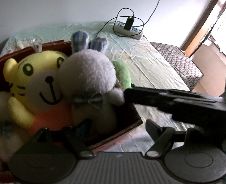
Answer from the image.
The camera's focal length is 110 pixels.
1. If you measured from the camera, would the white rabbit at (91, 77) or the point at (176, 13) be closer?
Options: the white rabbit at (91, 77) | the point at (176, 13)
the white rabbit at (91, 77)
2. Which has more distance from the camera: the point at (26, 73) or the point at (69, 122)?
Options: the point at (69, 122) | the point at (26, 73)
the point at (69, 122)
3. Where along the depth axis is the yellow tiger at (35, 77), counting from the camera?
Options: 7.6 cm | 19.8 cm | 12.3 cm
12.3 cm
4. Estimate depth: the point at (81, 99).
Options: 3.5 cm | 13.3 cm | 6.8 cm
13.3 cm
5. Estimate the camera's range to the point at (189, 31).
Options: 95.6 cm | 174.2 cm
95.6 cm
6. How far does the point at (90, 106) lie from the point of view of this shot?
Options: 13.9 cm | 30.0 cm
13.9 cm
